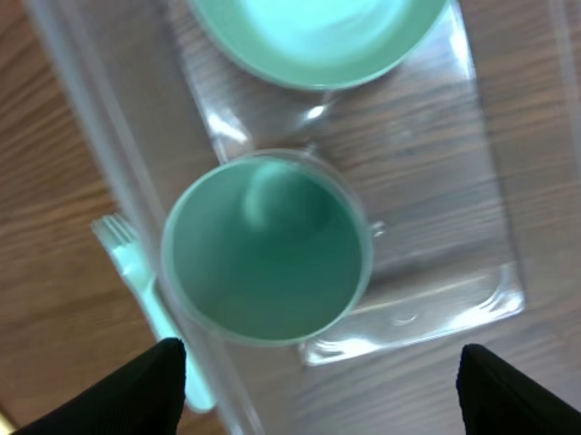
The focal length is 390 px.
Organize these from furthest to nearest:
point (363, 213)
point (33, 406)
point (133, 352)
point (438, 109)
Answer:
point (33, 406), point (133, 352), point (363, 213), point (438, 109)

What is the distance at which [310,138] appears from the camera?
0.797ft

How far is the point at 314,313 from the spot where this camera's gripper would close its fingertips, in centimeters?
7.1

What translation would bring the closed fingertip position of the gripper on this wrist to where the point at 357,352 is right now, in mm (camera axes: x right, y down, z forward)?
(41, 62, 182)

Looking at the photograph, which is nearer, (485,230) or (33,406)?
(485,230)

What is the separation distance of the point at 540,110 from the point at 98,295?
12.48 inches

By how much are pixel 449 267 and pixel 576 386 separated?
0.13m

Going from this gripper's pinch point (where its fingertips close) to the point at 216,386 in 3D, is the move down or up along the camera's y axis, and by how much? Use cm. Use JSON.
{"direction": "down", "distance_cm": 9.2}

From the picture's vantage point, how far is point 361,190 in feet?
0.81

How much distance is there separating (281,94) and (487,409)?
203 mm

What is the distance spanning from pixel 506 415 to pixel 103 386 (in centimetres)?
7.3

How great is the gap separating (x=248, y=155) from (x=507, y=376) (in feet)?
0.67

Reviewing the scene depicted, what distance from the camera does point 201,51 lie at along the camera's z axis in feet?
0.78

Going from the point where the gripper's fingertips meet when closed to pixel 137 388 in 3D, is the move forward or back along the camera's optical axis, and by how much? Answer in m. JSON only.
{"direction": "back", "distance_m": 0.020}

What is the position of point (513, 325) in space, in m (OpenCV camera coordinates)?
(0.153, 0.074, 0.256)

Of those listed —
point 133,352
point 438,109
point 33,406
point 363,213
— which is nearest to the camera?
point 438,109

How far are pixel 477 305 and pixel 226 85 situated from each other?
217mm

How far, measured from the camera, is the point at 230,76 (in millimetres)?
240

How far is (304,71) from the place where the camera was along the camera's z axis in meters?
0.19

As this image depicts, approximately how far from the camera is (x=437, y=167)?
23.7cm

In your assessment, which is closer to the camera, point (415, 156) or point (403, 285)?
point (415, 156)

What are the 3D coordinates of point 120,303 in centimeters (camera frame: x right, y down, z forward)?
(-12.1, 6.2, 29.1)

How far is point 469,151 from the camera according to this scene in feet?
0.76

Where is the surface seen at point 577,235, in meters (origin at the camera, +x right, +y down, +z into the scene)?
(0.184, 0.011, 0.235)

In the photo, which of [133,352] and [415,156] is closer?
[415,156]

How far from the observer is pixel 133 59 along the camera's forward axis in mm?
246

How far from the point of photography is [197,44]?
23.8 centimetres
